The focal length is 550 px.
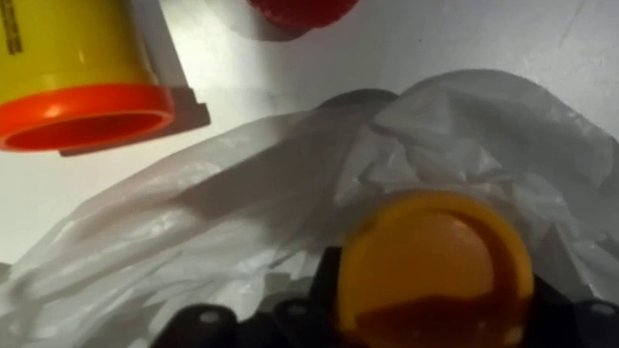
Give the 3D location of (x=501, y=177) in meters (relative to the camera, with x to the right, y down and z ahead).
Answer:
(0.050, 0.001, 0.143)

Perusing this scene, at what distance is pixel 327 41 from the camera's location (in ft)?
0.606

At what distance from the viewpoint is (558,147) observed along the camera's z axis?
13.9cm

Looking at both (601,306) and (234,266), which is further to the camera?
(234,266)

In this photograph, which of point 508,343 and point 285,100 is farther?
point 285,100

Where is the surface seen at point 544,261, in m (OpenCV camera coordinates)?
(0.063, 0.024, 0.145)

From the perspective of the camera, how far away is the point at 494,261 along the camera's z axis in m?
0.137

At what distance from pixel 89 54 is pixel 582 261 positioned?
0.138 m

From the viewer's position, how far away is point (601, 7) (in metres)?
0.185

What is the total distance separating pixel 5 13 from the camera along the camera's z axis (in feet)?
0.460

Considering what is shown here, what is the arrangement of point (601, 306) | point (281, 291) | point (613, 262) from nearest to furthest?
point (601, 306) < point (613, 262) < point (281, 291)

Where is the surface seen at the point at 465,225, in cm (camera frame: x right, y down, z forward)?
(3.9, 1.3, 13.8)

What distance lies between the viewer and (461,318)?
13.7cm

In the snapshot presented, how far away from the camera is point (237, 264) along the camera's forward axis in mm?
153

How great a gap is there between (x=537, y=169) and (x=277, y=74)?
8.9cm

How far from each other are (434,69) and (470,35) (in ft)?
0.052

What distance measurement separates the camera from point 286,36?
184 millimetres

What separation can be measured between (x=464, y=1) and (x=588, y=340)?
4.67 inches

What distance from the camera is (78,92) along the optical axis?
136 millimetres

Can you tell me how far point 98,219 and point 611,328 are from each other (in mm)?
147

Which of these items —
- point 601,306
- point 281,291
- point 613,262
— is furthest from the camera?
point 281,291

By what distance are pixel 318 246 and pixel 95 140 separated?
0.246 feet

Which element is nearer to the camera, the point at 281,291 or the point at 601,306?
the point at 601,306
